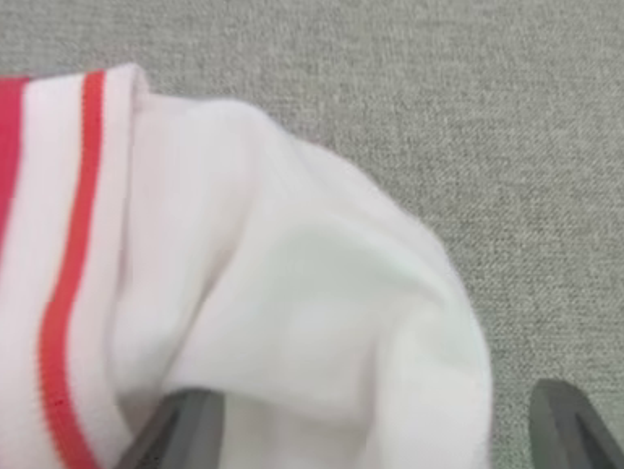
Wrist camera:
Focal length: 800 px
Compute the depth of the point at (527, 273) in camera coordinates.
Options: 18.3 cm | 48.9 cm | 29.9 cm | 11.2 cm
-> 18.3 cm
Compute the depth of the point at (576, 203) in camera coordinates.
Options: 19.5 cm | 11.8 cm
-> 19.5 cm
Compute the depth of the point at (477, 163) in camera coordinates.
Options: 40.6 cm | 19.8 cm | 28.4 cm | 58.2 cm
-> 19.8 cm
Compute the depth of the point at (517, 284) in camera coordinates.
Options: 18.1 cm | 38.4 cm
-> 18.1 cm
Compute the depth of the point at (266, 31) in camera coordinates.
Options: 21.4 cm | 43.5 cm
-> 21.4 cm
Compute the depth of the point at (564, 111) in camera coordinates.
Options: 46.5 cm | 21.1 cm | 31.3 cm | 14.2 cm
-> 21.1 cm
